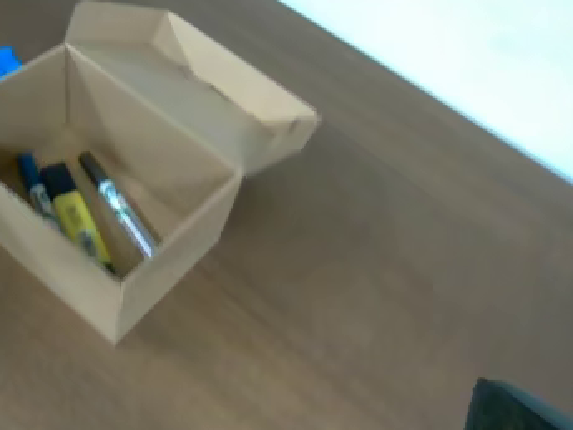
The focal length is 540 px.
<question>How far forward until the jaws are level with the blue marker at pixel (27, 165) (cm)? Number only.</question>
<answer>38.2</answer>
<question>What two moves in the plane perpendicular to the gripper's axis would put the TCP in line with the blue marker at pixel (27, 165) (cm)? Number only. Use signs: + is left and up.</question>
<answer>[17.2, -9.5]</answer>
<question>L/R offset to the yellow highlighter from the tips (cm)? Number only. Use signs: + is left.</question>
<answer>12.6</answer>
